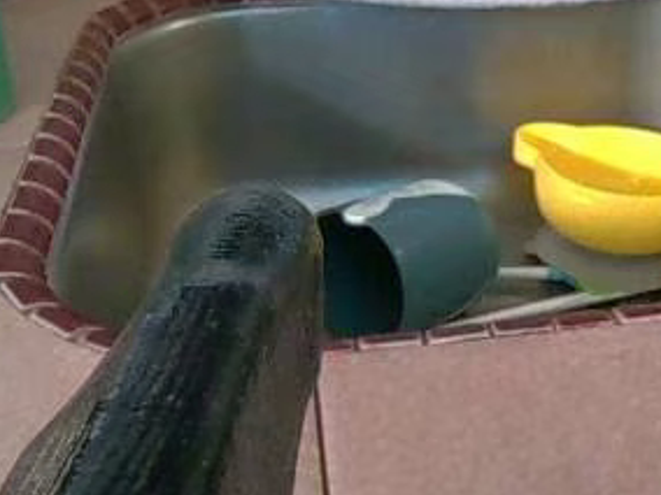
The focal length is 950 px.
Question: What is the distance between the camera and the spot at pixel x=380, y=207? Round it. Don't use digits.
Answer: forty-nine centimetres

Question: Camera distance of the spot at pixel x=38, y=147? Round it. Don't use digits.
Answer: thirty-nine centimetres

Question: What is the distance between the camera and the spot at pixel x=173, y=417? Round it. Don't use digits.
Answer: seven centimetres

